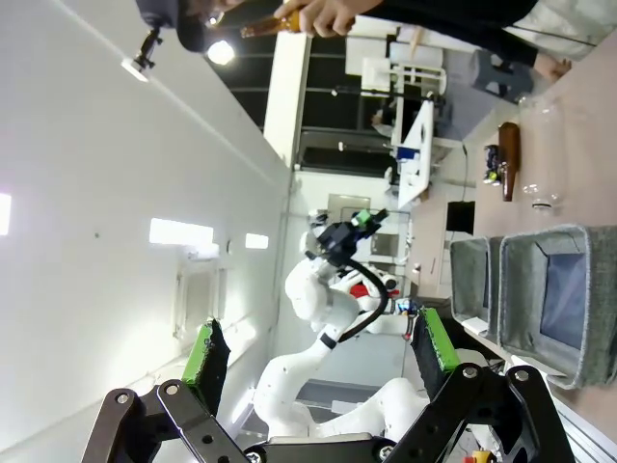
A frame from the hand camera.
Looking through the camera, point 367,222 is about 0.79 m away.
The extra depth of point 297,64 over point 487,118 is 3.20 m.
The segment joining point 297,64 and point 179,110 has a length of 4.31 m.
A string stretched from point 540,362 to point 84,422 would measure 2.21 m.
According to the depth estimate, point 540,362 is 0.48 m from the camera.
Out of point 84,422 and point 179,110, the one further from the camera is point 179,110.
